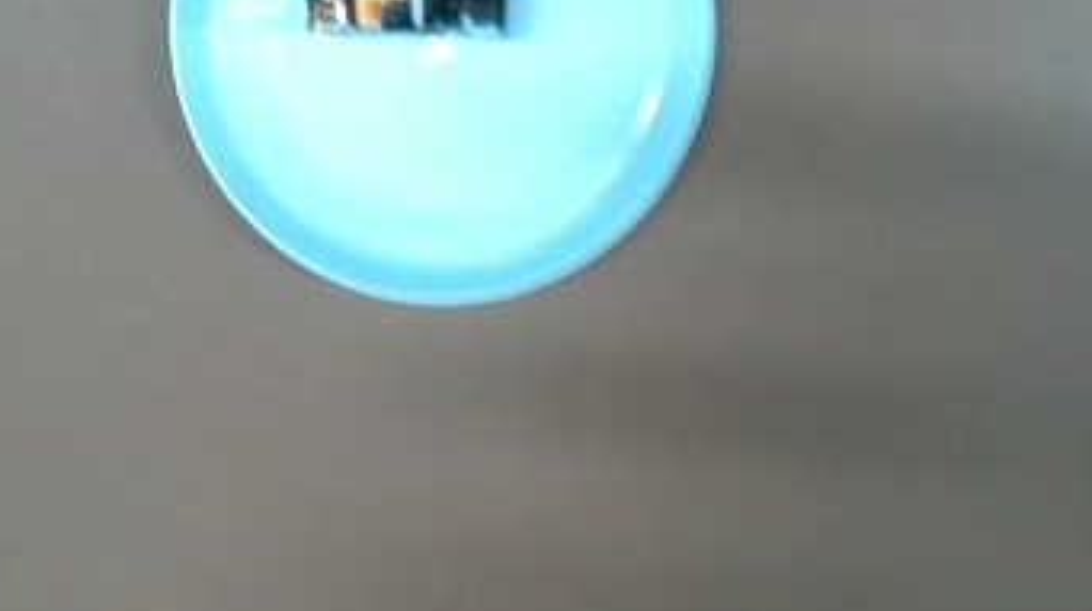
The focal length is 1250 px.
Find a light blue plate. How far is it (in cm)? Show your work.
Position in the image: (437, 171)
Endpoints: (171, 25), (712, 25)
Apparent size = 712 - 171 = 541 px
Actual size: about 18.6 cm
Depth = focal length * actual size / apparent size = 1250 * 18.6 / 541 = 43.0 cm
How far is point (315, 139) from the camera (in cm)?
44.3
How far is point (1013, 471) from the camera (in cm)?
47.0
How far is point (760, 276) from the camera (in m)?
0.46
